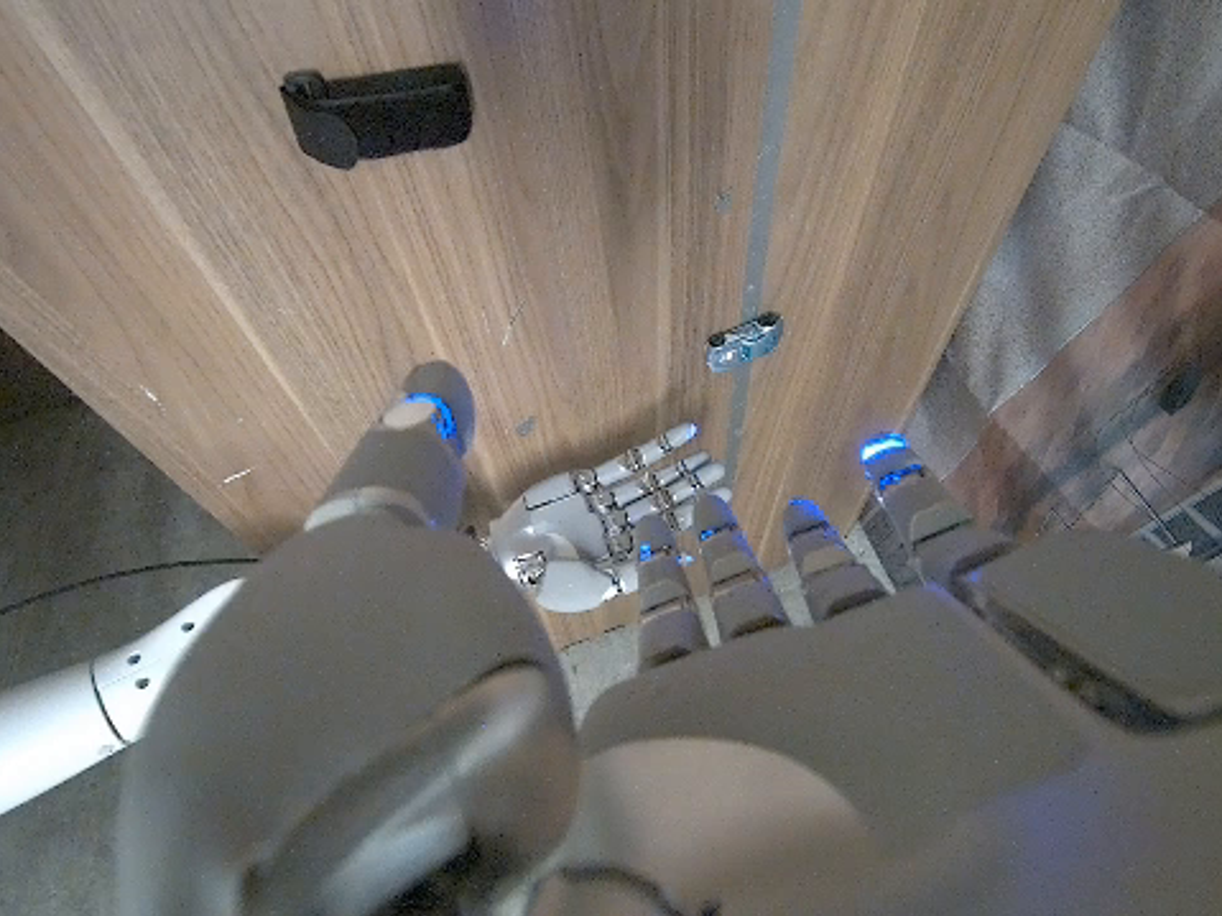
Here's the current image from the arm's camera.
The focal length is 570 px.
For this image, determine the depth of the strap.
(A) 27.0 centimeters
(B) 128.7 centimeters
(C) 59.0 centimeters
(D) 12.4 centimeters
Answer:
(A)
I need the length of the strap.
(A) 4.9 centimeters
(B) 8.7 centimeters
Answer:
(B)
